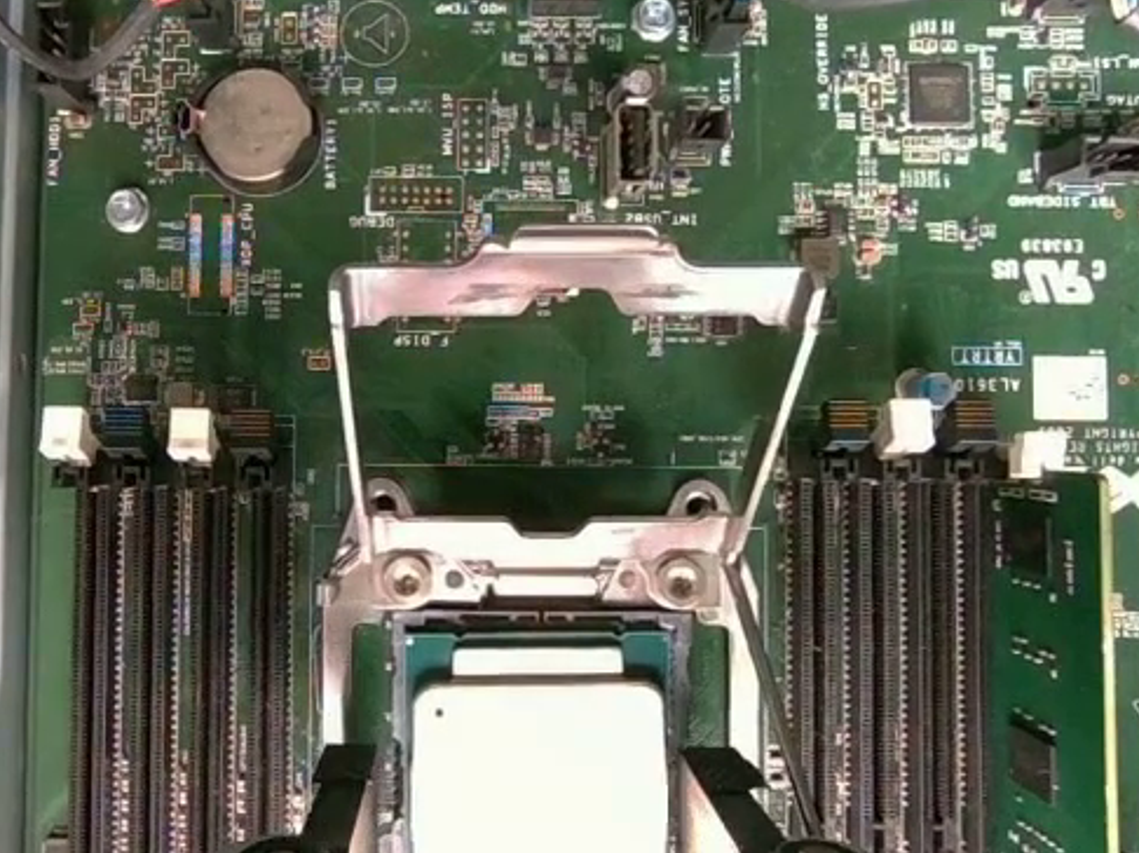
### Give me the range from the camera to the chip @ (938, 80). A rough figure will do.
7 inches

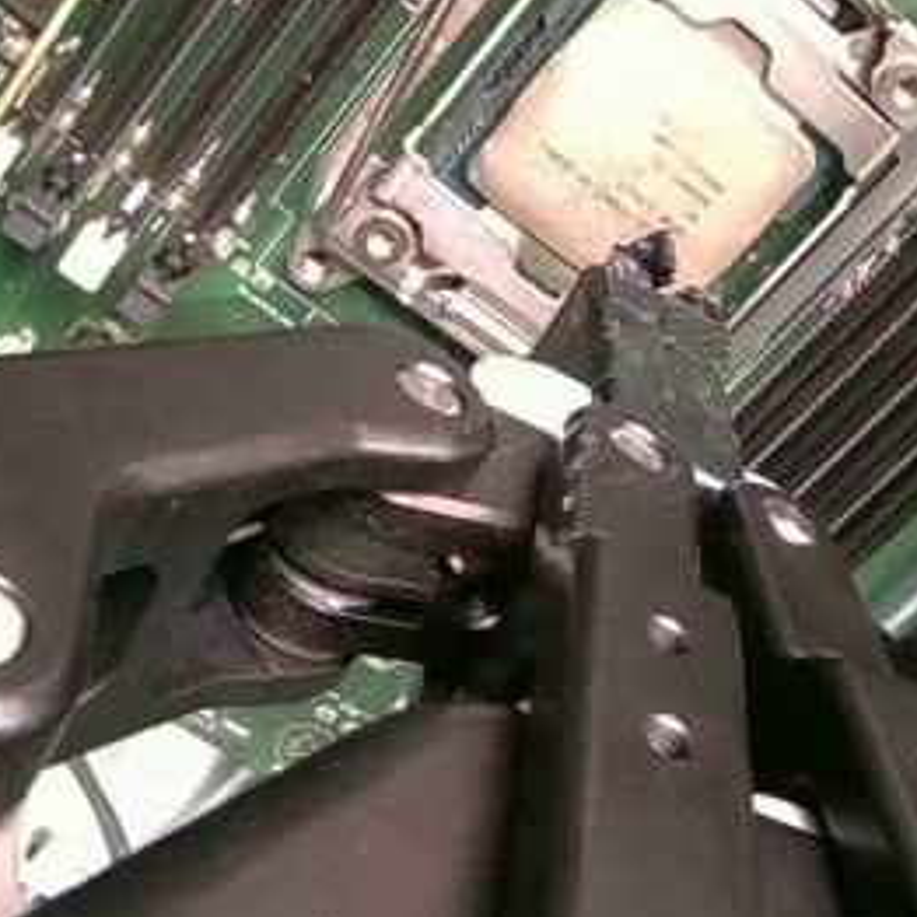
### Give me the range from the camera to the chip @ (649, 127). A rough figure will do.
8 inches

